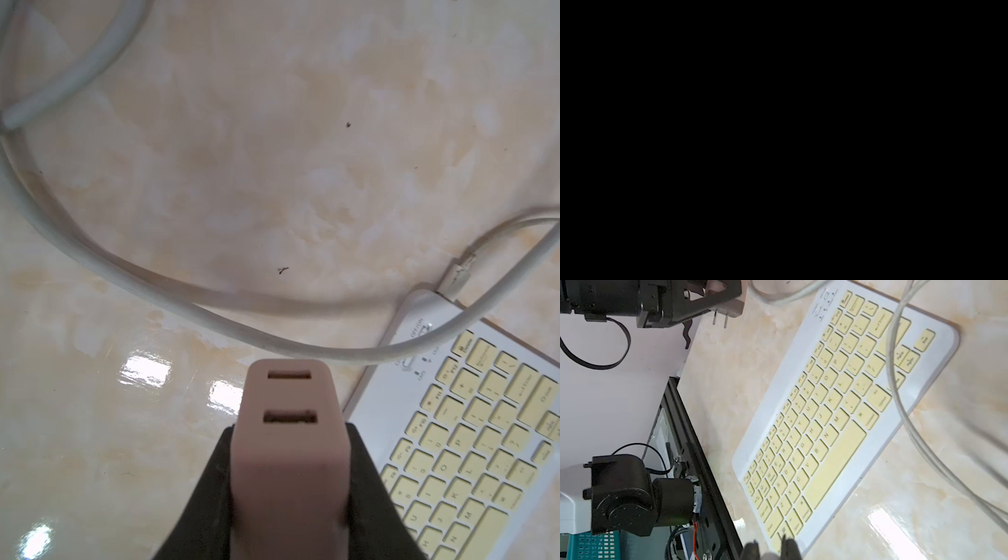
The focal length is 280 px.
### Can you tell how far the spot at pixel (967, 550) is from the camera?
17.8 centimeters.

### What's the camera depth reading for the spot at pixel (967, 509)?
18.0 centimeters.

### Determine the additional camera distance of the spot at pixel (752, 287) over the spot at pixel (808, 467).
12.7 centimeters.

